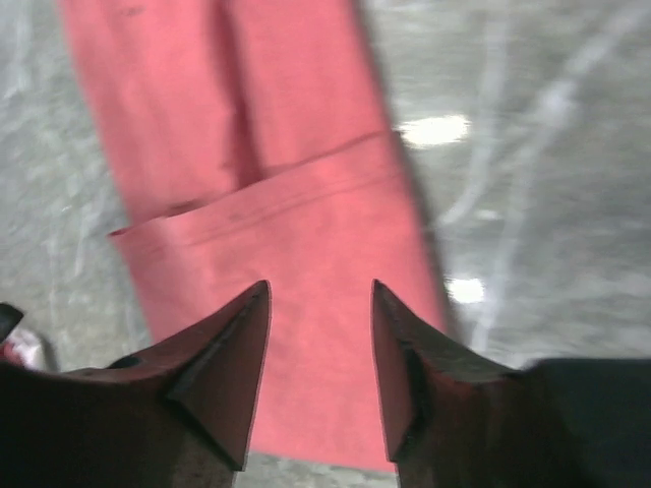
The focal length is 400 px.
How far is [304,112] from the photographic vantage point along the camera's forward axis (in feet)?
0.74

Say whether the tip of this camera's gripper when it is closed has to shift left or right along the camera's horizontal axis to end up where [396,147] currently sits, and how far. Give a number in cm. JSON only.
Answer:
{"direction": "right", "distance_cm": 3.7}

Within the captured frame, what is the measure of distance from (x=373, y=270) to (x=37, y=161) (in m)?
0.36

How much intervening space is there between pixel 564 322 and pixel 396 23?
163 millimetres

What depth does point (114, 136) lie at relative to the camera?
0.31 metres

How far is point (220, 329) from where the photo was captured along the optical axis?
9.7cm

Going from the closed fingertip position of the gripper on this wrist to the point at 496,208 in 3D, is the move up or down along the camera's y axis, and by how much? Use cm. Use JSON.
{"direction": "up", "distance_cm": 3.4}

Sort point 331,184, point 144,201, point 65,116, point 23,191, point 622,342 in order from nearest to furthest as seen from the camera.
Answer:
point 622,342, point 331,184, point 144,201, point 65,116, point 23,191

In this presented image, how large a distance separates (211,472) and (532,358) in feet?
0.56

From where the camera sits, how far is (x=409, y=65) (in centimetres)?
19.3

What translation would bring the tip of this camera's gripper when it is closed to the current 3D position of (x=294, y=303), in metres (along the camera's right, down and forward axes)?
(-0.020, 0.021, 0.108)

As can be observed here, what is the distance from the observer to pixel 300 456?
0.29 meters

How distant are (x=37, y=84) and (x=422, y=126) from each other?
1.156 ft

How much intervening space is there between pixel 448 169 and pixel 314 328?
127 mm

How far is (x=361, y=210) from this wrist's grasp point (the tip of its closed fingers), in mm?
83

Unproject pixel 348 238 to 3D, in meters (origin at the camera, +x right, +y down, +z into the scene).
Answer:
(0.008, -0.002, 0.228)

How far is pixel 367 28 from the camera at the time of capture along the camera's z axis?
19.8 centimetres

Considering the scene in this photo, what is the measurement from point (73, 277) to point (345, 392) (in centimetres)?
31.5

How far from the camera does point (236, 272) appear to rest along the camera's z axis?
27.2cm

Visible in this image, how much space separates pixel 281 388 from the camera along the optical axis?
28.0 cm

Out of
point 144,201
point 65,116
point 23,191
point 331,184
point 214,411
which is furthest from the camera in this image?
point 23,191

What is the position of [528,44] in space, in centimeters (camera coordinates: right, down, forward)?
(8.2, -8.3, 16.7)

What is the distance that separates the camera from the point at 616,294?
0.17 meters

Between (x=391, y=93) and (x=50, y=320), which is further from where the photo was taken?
(x=50, y=320)

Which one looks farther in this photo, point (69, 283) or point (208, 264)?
point (69, 283)

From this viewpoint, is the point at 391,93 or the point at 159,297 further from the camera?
the point at 159,297

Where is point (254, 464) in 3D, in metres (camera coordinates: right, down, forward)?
(-0.066, 0.187, 0.333)
